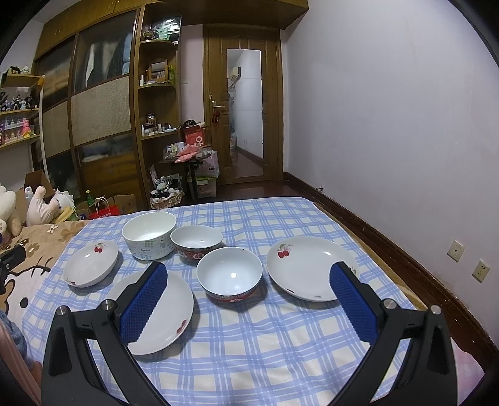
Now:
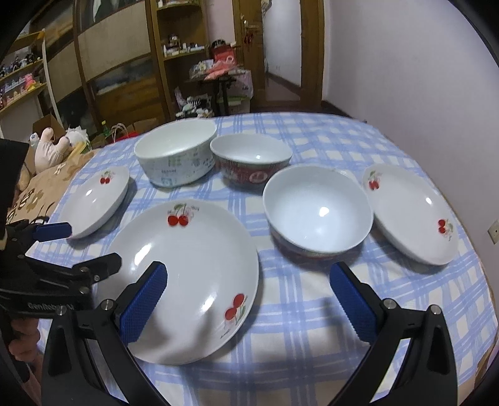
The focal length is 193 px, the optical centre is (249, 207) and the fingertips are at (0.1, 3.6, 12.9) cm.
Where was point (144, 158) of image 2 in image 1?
[129, 240]
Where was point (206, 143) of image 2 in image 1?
[168, 233]
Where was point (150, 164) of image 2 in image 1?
[133, 244]
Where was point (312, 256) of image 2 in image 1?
[222, 299]
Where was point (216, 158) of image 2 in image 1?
[174, 244]
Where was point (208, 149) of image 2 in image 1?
[169, 237]
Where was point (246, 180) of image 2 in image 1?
[192, 258]
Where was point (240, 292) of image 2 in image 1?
[185, 319]
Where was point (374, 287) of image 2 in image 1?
[269, 318]
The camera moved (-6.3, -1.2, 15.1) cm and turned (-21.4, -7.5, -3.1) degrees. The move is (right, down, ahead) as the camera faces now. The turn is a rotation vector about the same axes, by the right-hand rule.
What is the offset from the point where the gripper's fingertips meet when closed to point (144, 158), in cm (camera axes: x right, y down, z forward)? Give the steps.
In image 1: (129, 240)
Lens distortion: too large to triangulate
Estimated depth ≈ 24.5 cm
Right of the camera ≈ -15.2 cm
Down from the camera ≈ -7.2 cm
Offset = (right, down, depth) - fingertips = (-15.2, -7.2, 24.5) - (0.1, 3.6, 12.9) = (-15.3, -10.8, 11.6) cm
Would the fingertips close on that exact spot? no
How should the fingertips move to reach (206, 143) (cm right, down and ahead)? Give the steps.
In image 1: (168, 233)
Lens distortion: too large to triangulate
Estimated depth ≈ 26.8 cm
Right of the camera ≈ -6.2 cm
Down from the camera ≈ -9.3 cm
Offset = (right, down, depth) - fingertips = (-6.2, -9.3, 26.8) - (0.1, 3.6, 12.9) = (-6.3, -12.9, 13.9) cm
Would the fingertips close on that exact spot? no
